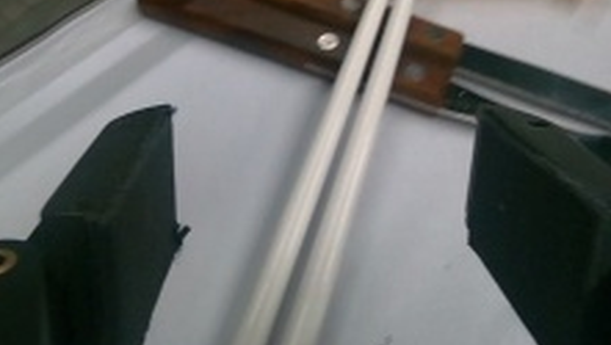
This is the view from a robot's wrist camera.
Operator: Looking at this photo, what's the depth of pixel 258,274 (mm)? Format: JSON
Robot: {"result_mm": 145}
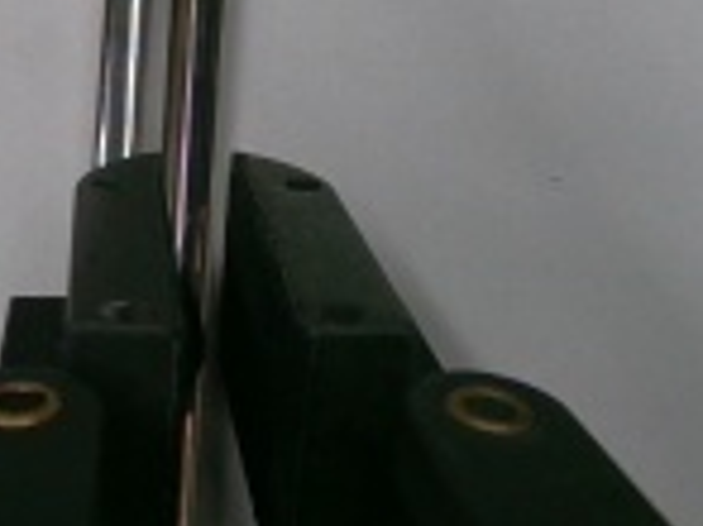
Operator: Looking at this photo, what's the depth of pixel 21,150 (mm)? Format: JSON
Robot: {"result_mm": 117}
